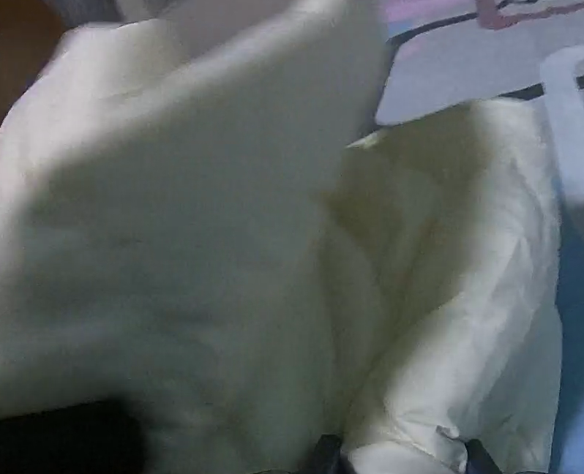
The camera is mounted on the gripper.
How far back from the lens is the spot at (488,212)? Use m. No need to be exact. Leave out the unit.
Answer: 0.14
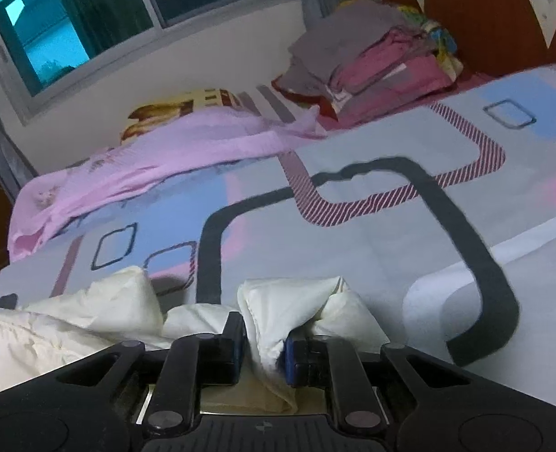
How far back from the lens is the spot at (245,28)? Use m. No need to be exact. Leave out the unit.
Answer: 1.46
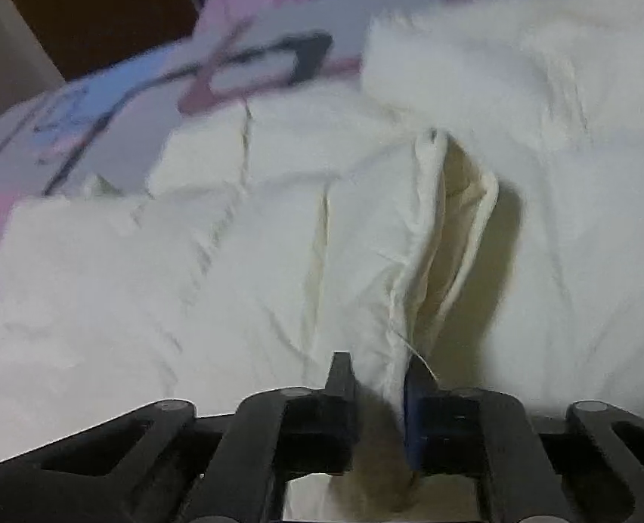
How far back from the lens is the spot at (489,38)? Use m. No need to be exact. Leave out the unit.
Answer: 0.28
